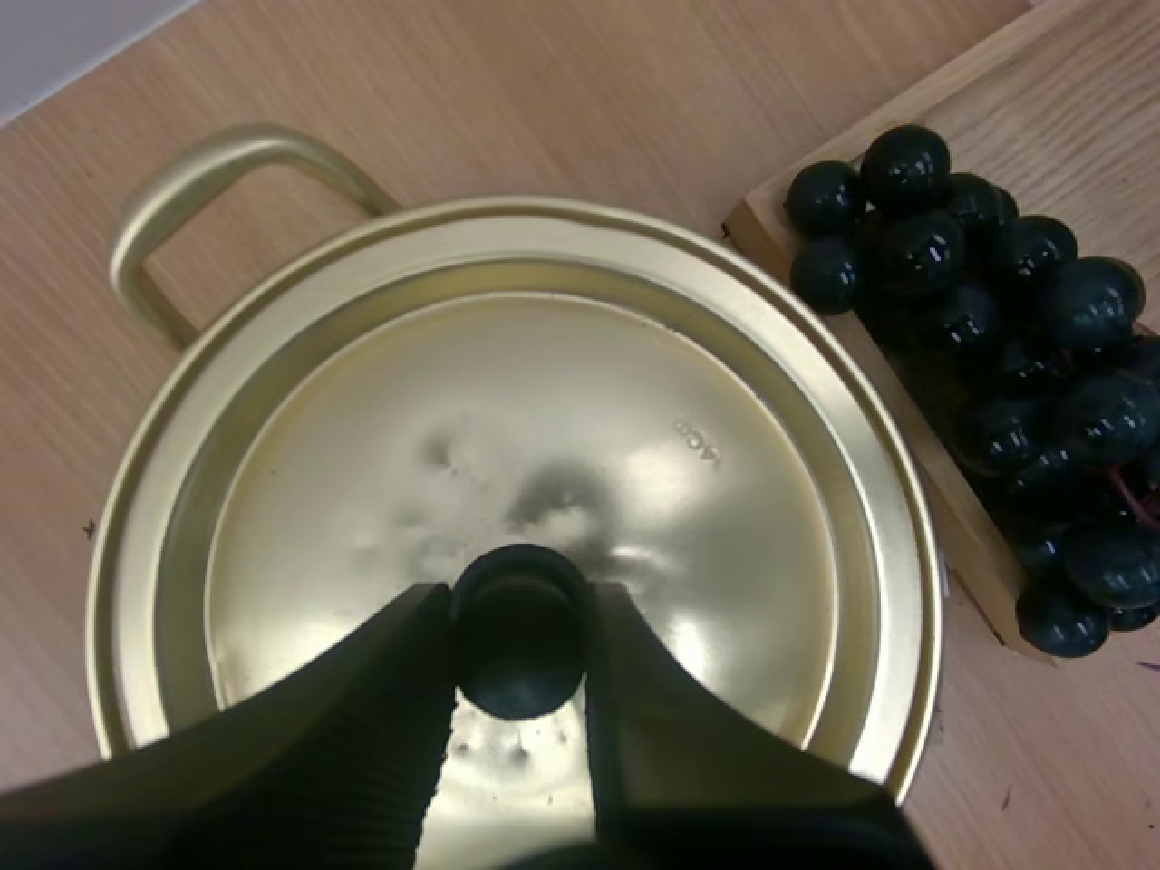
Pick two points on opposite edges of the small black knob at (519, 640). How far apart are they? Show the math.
True size ≈ 3.1 cm
Opposite edges: (519, 544), (519, 720)
Apparent size = 720 − 544 = 176 px
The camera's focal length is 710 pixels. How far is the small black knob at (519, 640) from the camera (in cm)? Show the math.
Depth = focal length × true size / apparent size = 710 × 3.1 / 176 = 12.5 cm
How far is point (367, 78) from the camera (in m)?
0.218
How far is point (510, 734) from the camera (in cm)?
14.0
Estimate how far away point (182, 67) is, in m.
0.215
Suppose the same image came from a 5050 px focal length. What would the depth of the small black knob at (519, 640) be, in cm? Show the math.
Depth = focal length × true size / apparent size = 5050 × 3.1 / 176 = 88.9 cm
